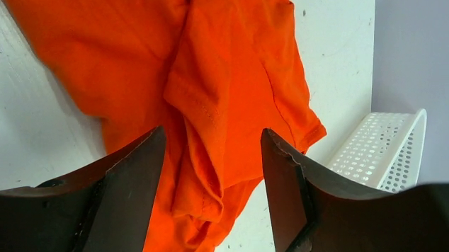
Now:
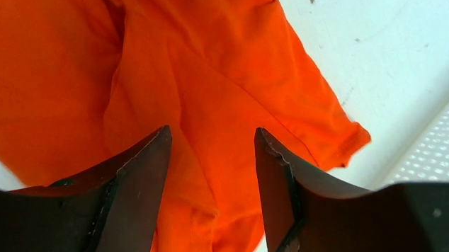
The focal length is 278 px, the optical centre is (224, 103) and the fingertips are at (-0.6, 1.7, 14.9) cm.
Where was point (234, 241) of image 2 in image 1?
[228, 204]
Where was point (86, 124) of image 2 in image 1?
[152, 66]
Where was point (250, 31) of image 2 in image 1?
[274, 21]
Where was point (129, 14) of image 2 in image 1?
out of view
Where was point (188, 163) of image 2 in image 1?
[220, 126]
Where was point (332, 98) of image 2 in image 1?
[309, 93]
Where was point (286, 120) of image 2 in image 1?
[280, 104]
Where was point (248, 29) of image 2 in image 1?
[273, 19]
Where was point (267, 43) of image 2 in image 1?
[283, 35]
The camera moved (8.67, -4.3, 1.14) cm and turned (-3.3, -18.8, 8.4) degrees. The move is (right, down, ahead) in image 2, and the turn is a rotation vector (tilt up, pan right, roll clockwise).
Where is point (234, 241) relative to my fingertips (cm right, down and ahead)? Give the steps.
In image 1: (228, 204)
Lens distortion: small
Without the rotation = (228, 204) rotated by (3.3, 18.8, -8.4) degrees = (337, 184)
Parallax in x = 337 − 234 = 103 px
Pixels from centre = 337 − 224 = 113 px
Depth = (focal length × move right − pixels from centre × move ahead) ÷ parallax = (278 × 8.67 − 113 × 1.14) ÷ 103 = (2410.26 − 128.82) ÷ 103 = 2281.44 ÷ 103 = 22.1 cm
Right of the camera = (x − centre x) × depth ÷ focal length = (234 − 224) × 22.1 ÷ 278 = 0.8 cm
Down from the camera = (y − centre y) × depth ÷ focal length = (241 − 103) × 22.1 ÷ 278 = 11.0 cm
Offset = (right, down, depth) − fingertips = (0.8, 11.0, 22.1) − (-0.6, 1.7, 14.9) = (1.4, 9.3, 7.2) cm
Between the fingers? no
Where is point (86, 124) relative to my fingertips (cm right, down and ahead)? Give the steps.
In image 1: (152, 66)
Lens distortion: small
Without the rotation = (152, 66) rotated by (3.3, 18.8, -8.4) degrees = (239, 55)
Parallax in x = 239 − 86 = 153 px
Pixels from centre = 239 − 224 = 15 px
Depth = (focal length × move right − pixels from centre × move ahead) ÷ parallax = (278 × 8.67 − 15 × 1.14) ÷ 153 = (2410.26 − 17.1) ÷ 153 = 2393.16 ÷ 153 = 15.6 cm
Right of the camera = (x − centre x) × depth ÷ focal length = (86 − 224) × 15.6 ÷ 278 = -7.7 cm
Down from the camera = (y − centre y) × depth ÷ focal length = (124 − 103) × 15.6 ÷ 278 = 1.2 cm
Offset = (right, down, depth) − fingertips = (-7.7, 1.2, 15.6) − (-0.6, 1.7, 14.9) = (-7.1, -0.5, 0.7) cm
Between the fingers? no
